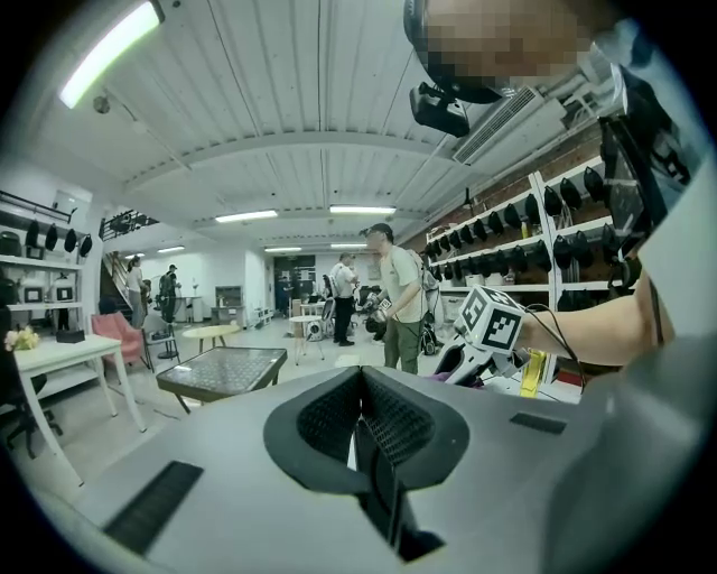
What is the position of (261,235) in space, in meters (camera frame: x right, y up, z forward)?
(-2.918, 1.488, 4.631)

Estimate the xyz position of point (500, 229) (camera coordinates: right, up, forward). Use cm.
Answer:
(153.6, 60.4, 146.8)

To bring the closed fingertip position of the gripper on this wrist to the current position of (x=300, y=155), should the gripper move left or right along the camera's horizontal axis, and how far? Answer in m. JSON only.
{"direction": "left", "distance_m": 0.821}

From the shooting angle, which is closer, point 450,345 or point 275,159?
point 450,345

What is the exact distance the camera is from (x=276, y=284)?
4.856 metres

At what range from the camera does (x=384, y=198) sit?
3402 mm

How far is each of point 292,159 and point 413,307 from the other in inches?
101.27

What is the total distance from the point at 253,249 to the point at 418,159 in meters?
4.811

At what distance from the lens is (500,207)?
1422 mm

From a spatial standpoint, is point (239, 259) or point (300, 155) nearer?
point (300, 155)

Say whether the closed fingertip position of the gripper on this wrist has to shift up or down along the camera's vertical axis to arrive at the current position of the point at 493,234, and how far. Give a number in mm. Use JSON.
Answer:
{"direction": "up", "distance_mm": 699}

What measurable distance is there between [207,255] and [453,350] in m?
5.962

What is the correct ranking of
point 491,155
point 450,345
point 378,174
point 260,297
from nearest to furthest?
point 450,345
point 491,155
point 378,174
point 260,297

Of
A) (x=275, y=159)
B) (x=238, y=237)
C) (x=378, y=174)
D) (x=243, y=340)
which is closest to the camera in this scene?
(x=275, y=159)

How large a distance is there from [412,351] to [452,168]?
2.899 meters

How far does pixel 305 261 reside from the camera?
499.3 centimetres

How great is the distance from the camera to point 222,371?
74.4 centimetres

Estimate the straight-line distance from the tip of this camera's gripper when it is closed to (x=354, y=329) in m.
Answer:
4.574

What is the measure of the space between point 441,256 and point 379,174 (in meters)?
1.778

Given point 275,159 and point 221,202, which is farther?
point 221,202

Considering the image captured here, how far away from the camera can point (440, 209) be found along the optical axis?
3371 millimetres

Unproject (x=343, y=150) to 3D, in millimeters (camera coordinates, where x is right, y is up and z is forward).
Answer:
(-204, 1876, 1999)

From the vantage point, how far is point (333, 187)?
115.28 inches

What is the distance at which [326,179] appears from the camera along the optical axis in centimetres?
266.6

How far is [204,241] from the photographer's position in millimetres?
3919

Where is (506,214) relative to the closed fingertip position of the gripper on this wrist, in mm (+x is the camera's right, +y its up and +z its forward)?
(1492, 764, 1200)

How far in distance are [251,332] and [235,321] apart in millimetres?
680
